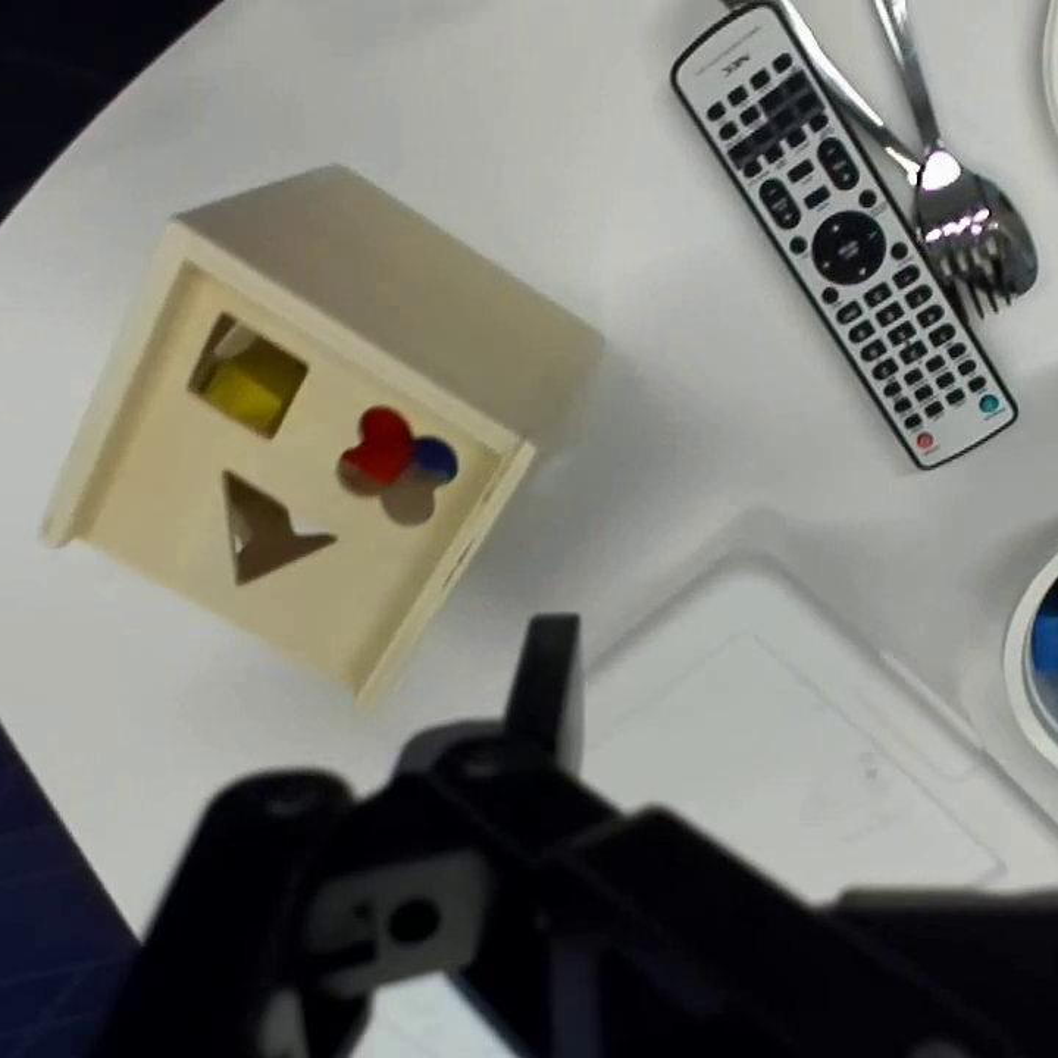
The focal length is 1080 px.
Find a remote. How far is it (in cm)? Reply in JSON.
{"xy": [825, 207], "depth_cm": 43.3}
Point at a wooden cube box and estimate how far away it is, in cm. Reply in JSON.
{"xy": [335, 335], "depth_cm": 35.3}
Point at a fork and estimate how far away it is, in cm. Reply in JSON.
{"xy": [955, 218], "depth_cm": 43.7}
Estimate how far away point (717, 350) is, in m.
0.484
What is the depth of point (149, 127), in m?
0.468
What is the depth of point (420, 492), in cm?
38.6
